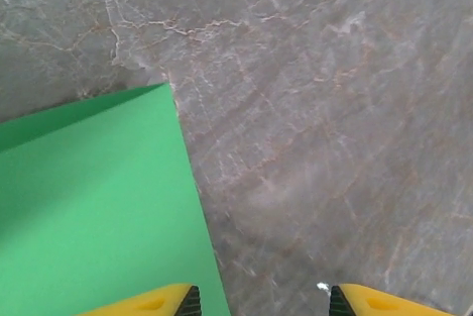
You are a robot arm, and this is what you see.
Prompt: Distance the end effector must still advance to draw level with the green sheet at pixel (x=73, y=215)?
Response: About 2.6cm along the axis.

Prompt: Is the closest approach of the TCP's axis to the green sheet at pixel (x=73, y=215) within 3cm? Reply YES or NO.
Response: NO

